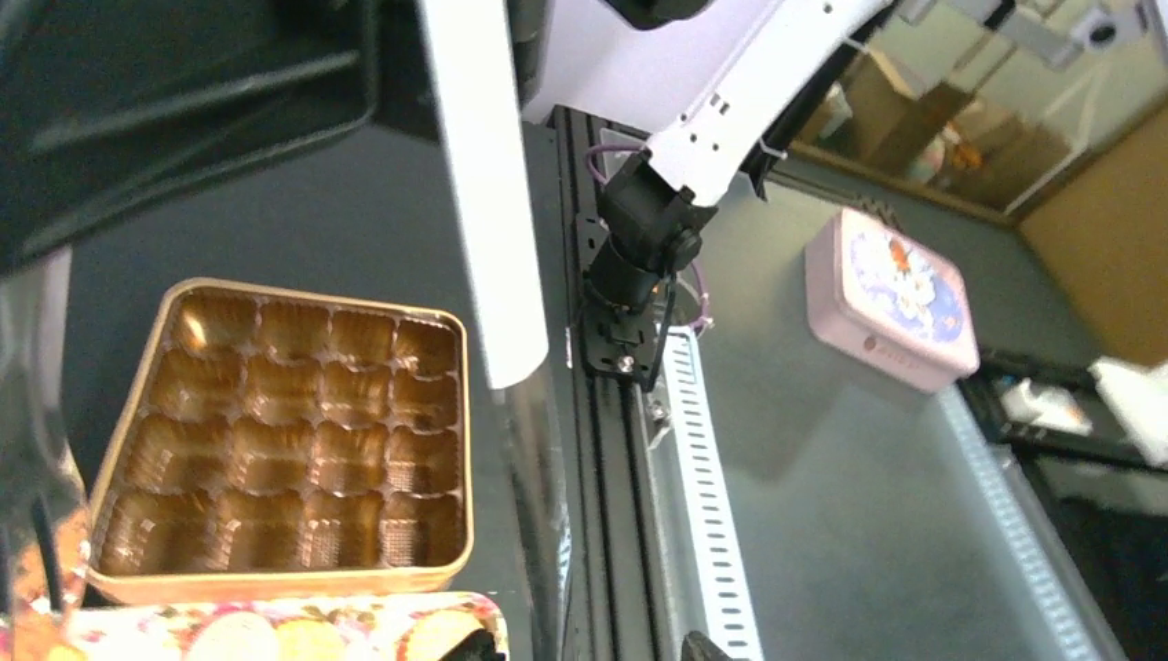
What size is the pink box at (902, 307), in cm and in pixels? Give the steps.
Physical span ≈ 21.1 cm
Edges: (806, 259), (975, 343)
Span in the image = √((975 − 806)² + (343 − 259)²) = 189 px
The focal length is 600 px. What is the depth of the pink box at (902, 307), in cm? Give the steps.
Distance = focal length × physical span / span in the image = 600 × 21.1 / 189 = 67.0 cm
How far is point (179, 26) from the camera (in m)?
0.085
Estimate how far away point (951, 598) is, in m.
0.520
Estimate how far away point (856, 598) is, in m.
0.482
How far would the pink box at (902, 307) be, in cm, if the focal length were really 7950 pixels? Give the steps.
Distance = focal length × physical span / span in the image = 7950 × 21.1 / 189 = 887.5 cm
